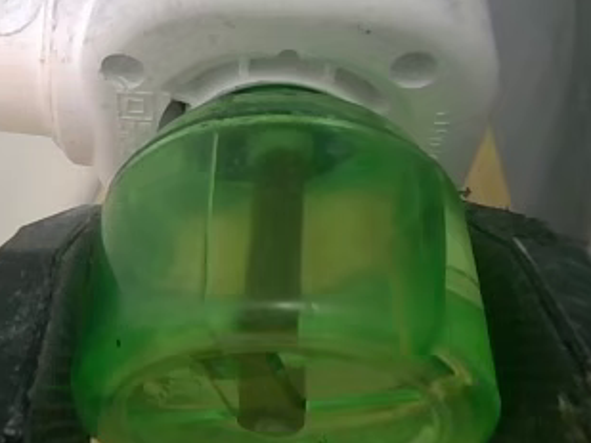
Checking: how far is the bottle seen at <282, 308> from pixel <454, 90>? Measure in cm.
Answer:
4.2 centimeters
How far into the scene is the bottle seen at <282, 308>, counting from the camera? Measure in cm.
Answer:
6.8 centimeters
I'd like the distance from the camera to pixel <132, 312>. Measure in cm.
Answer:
7.1 centimeters
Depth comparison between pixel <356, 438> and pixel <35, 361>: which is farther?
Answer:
pixel <356, 438>
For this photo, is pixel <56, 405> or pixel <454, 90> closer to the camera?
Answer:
pixel <56, 405>
